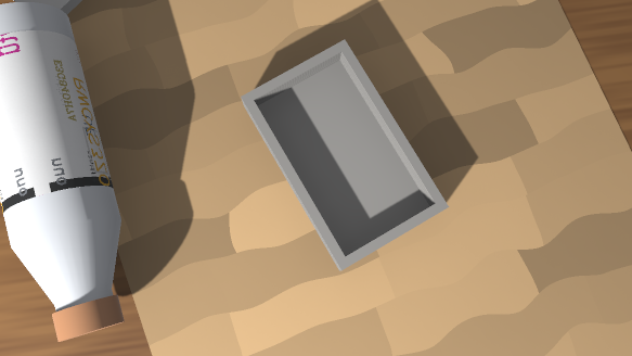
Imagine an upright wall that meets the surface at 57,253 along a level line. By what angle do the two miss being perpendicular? approximately 22°
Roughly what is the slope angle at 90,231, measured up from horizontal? approximately 47°
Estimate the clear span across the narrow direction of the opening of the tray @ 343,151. approximately 5.2 centimetres
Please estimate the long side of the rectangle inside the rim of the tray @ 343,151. approximately 9.2 centimetres
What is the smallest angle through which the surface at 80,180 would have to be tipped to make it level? approximately 44°
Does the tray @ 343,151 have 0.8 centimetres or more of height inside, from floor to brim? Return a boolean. true
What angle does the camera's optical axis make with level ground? approximately 81°
